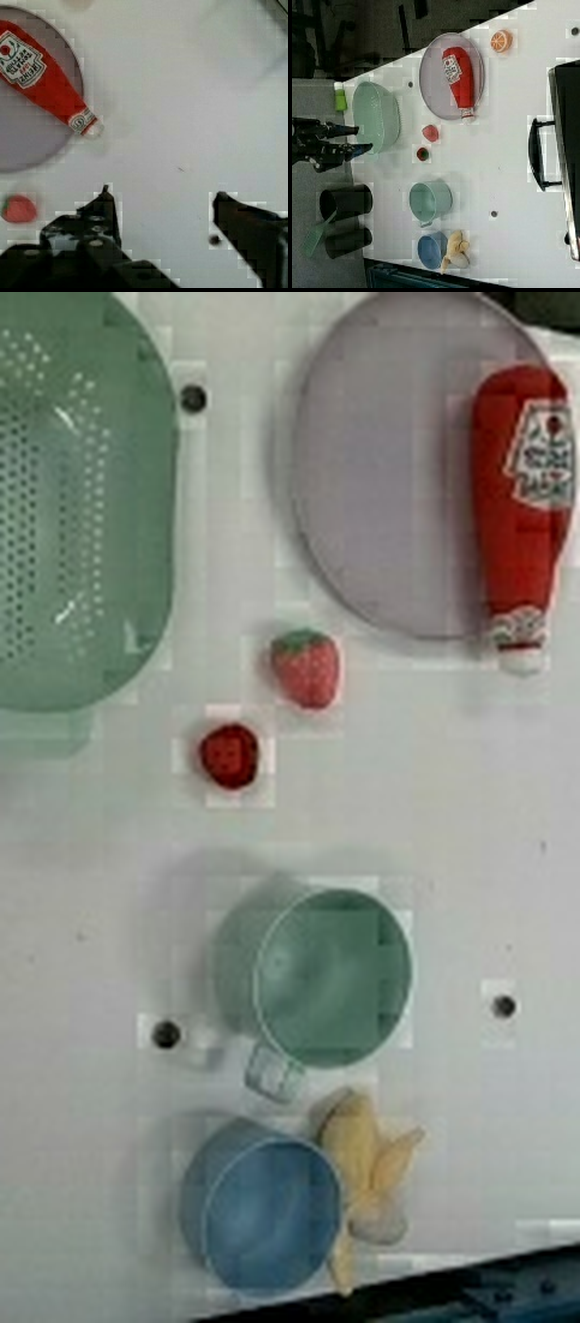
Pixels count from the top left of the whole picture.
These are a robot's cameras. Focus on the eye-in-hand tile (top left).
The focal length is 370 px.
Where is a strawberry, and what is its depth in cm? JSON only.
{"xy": [18, 209], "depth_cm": 53.9}
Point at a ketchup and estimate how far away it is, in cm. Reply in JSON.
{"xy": [33, 74], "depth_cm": 50.4}
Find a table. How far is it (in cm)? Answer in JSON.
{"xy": [205, 108], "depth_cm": 56.6}
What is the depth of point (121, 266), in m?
0.090
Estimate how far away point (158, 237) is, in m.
0.552
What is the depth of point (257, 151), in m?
0.562
